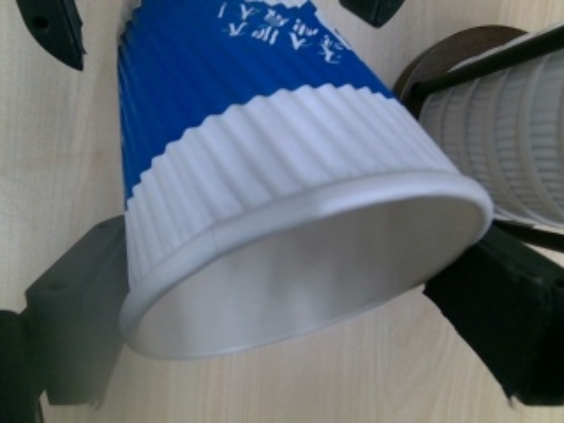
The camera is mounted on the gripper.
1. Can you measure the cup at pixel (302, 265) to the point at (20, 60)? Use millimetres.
About 157 millimetres, straight-line.
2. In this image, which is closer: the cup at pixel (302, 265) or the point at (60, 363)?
the point at (60, 363)
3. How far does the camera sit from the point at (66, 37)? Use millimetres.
Close to 78 millimetres.
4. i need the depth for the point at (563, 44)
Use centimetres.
The camera is 11.5 centimetres from the point at (563, 44).
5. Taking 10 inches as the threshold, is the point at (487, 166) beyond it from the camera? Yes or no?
no
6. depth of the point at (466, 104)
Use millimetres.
Around 157 millimetres.
